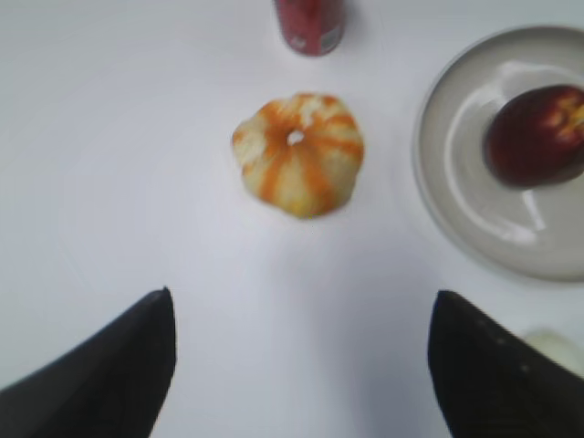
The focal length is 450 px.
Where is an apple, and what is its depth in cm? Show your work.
Pixel: (534, 140)
Edge pixels: (533, 89), (533, 186)
Apparent size = 186 − 89 = 97 px
Actual size ≈ 6.8 cm
Depth = focal length × actual size ÷ apparent size = 450 × 6.8 ÷ 97 = 31.5 cm
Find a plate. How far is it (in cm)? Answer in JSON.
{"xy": [527, 230], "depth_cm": 35.7}
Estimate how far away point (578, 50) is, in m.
0.35
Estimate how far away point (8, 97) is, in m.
0.38
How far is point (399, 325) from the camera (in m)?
0.36
